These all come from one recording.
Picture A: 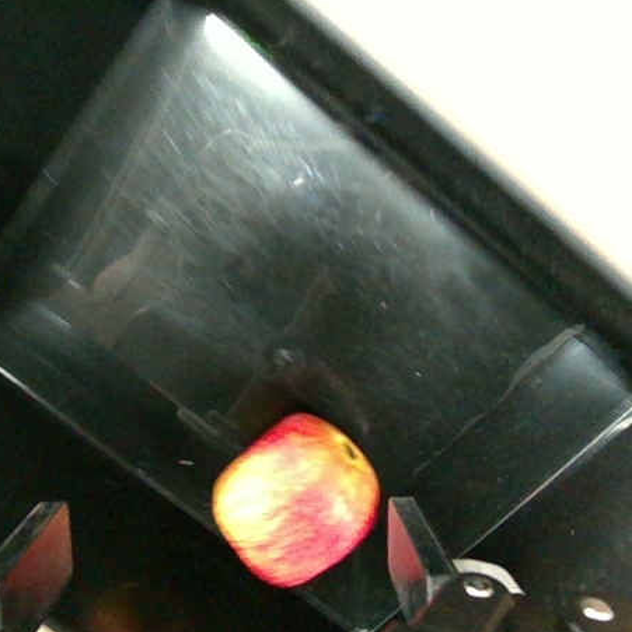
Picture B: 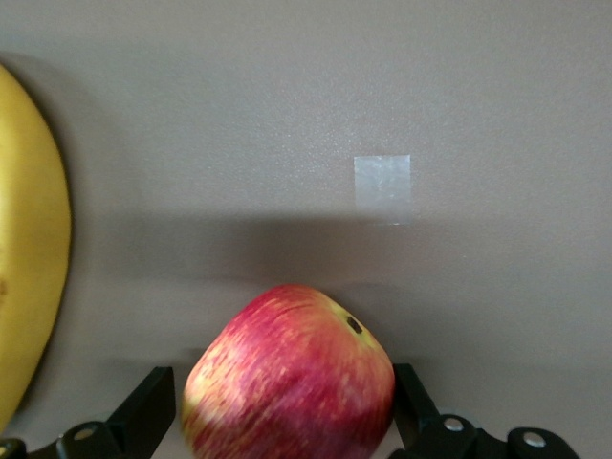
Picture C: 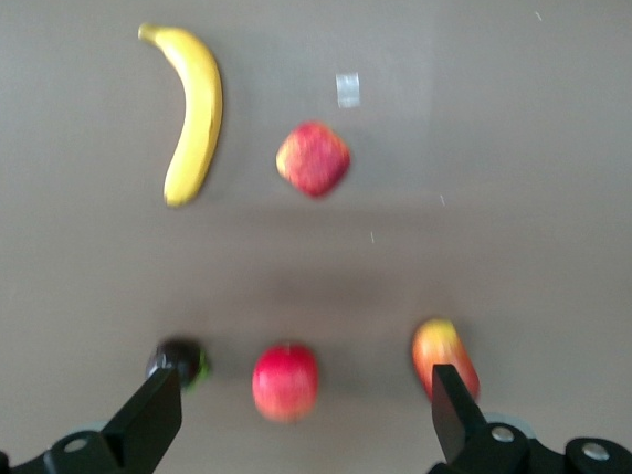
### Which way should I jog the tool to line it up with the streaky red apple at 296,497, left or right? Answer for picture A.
right

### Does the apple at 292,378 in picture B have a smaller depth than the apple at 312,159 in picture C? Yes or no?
yes

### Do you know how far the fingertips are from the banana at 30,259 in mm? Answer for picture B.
112 millimetres

